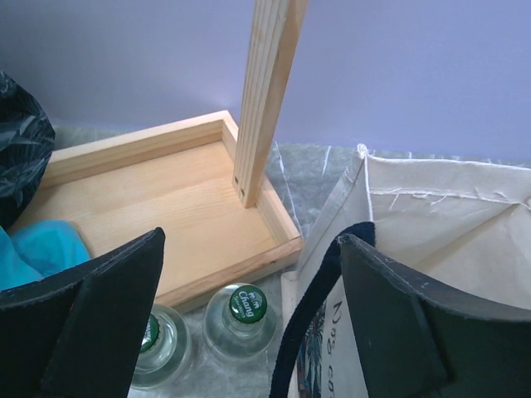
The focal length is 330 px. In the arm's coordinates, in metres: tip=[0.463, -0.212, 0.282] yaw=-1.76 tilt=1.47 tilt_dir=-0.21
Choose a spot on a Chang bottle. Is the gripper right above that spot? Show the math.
Chang bottle: pixel (238, 321)
Spot straight below the gripper: (230, 299)
Gap right in the picture ≈ 0.007 m
Gap up in the picture ≈ -0.014 m
Picture right, in the arm's axes = (cos(yaw), sin(yaw)) = (cos(-1.76), sin(-1.76)) = (-0.188, -0.982)
Picture up, in the arm's axes = (-sin(yaw), cos(yaw)) = (0.982, -0.188)
Move = gap right × picture right + gap up × picture up = 0.007 × (-0.188, -0.982) + (-0.014) × (0.982, -0.188) = (-0.015, -0.004) m
New position = tip + move = (0.463, -0.212) + (-0.015, -0.004) = (0.448, -0.216) m
Distance to move = √((-0.015)² + (-0.004)²) = 0.016 m
Lined up (within 0.02 m)? 0.016 < 0.02, so yes
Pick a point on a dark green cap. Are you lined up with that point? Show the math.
Dark green cap: pixel (247, 303)
Spot straight below the gripper: (230, 299)
Gap right in the picture ≈ 0.013 m
Gap up in the picture ≈ -0.003 m
Picture right, in the arm's axes = (cos(yaw), sin(yaw)) = (cos(-1.76), sin(-1.76)) = (-0.188, -0.982)
Picture up, in the arm's axes = (-sin(yaw), cos(yaw)) = (0.982, -0.188)
Move = gap right × picture right + gap up × picture up = 0.013 × (-0.188, -0.982) + (-0.003) × (0.982, -0.188) = (-0.005, -0.012) m
New position = tip + move = (0.463, -0.212) + (-0.005, -0.012) = (0.458, -0.224) m
Distance to move = √((-0.005)² + (-0.012)²) = 0.013 m
Lined up (within 0.02 m)? 0.013 < 0.02, so yes
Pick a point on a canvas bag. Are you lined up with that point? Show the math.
Canvas bag: pixel (452, 219)
Spot straight below the gripper: (230, 299)
Gap right in the picture ≈ 0.160 m
Gap up in the picture ≈ 0.057 m
Picture right, in the arm's axes = (cos(yaw), sin(yaw)) = (cos(-1.76), sin(-1.76)) = (-0.188, -0.982)
Picture up, in the arm's axes = (-sin(yaw), cos(yaw)) = (0.982, -0.188)
Move = gap right × picture right + gap up × picture up = 0.160 × (-0.188, -0.982) + 0.057 × (0.982, -0.188) = (0.026, -0.168) m
New position = tip + move = (0.463, -0.212) + (0.026, -0.168) = (0.489, -0.380) m
Distance to move = √(0.026² + (-0.168)²) = 0.170 m
Lined up (within 0.02 m)? 0.170 ≥ 0.02, so no
